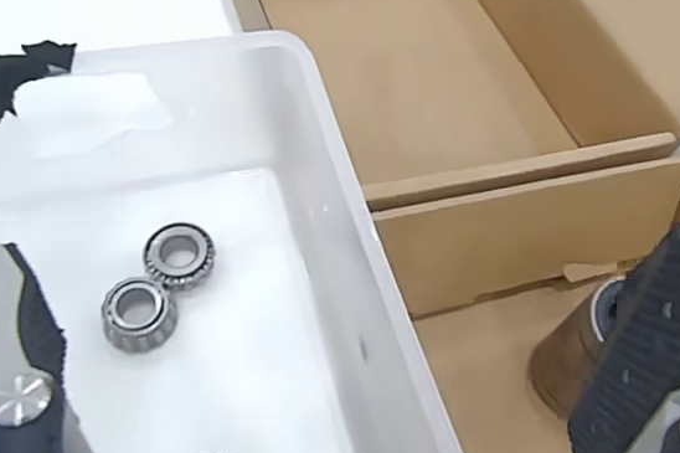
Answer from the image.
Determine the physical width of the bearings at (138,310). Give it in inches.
Approx. 1.4 in
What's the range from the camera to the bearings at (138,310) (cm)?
Approx. 31.2 cm
